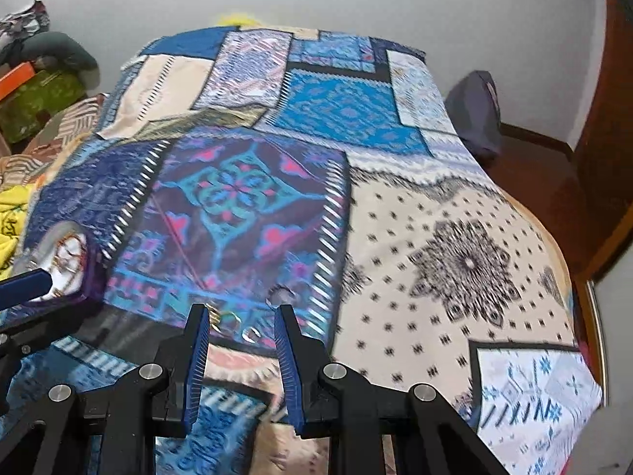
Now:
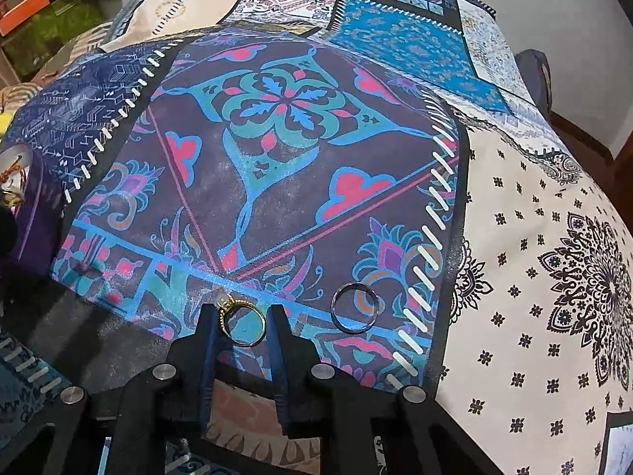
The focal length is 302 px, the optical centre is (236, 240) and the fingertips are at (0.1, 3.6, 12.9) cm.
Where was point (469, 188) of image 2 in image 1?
[351, 224]
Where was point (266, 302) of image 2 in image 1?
[233, 302]
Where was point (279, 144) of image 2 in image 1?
[233, 216]
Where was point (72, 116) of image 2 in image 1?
[97, 199]
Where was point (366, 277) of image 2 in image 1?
[286, 283]
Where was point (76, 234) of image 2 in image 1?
[117, 276]
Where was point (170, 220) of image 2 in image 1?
[175, 265]
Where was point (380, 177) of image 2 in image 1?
[291, 227]
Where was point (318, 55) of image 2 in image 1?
[258, 149]
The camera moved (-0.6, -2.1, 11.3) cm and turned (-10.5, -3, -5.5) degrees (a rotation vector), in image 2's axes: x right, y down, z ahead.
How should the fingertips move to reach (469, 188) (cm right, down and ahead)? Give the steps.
Same point in image 1: (351, 224)
Lens distortion: too large to triangulate
Estimated depth ≈ 11.8 cm
Right of the camera ≈ 11.9 cm
Down from the camera ≈ -2.7 cm
From the fingertips = (right, down, depth) - fingertips = (11.9, -2.7, 11.8) - (0.1, 3.6, 12.9) = (11.8, -6.3, -1.1) cm
If I closed now, would that point be between the fingertips? no
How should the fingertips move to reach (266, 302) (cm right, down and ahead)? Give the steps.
Same point in image 1: (233, 302)
Lens distortion: small
Without the rotation = (233, 302) rotated by (10.5, 3, 5.5) degrees = (246, 246)
Parallax in y = 246 - 302 = -56 px
Pixels from centre = 246 - 240 = 6 px
Depth = (focal length × move down - pixels from centre × move ahead) / parallax = (302 × (-2.1) - 6 × 11.3) / (-56) = (-634.2 - 67.8) / (-56) = -702 / (-56) = 12.5 cm
Right of the camera = (x - centre x) × depth / focal length = (266 - 236) × 12.5 / 302 = 1.2 cm
Down from the camera = (y - centre y) × depth / focal length = (302 - 240) × 12.5 / 302 = 2.6 cm
From the fingertips = (right, down, depth) - fingertips = (1.2, 2.6, 12.5) - (0.1, 3.6, 12.9) = (1.1, -1.0, -0.4) cm
If I closed now, would that point be between the fingertips? maybe
